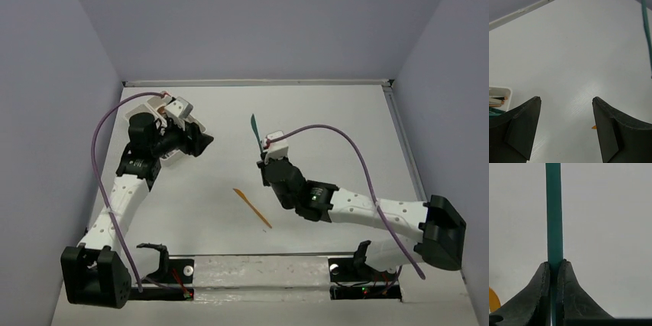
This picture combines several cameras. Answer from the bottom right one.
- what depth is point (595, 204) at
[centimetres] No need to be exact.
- 39 cm from the camera.
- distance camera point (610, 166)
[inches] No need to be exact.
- 16 in or so.
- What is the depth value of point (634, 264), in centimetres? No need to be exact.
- Roughly 36 cm from the viewpoint.
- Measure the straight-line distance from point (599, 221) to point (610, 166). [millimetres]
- About 98 mm.
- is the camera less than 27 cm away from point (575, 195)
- No
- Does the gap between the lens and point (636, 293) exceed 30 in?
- No
